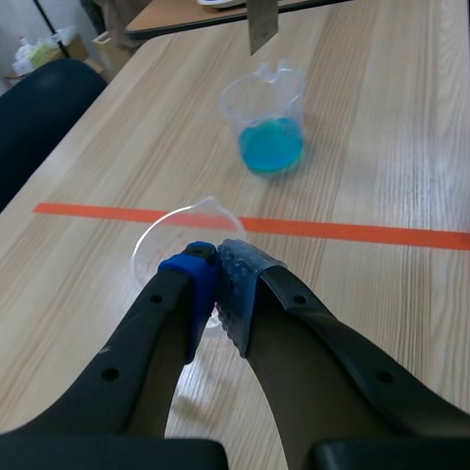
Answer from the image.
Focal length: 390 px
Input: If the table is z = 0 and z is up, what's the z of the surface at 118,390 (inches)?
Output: It's 9.6 in up.
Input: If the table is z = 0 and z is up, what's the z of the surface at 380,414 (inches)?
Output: Its height is 9.2 in.
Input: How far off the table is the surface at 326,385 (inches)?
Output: Its height is 8.7 in.
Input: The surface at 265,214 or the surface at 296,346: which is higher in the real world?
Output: It's the surface at 296,346.
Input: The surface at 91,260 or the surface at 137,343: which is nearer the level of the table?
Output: It's the surface at 91,260.
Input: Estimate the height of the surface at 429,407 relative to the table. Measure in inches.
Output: Its height is 9.1 in.
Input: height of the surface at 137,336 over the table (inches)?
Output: It's 9.3 in up.
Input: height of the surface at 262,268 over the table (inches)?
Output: It's 8.4 in up.
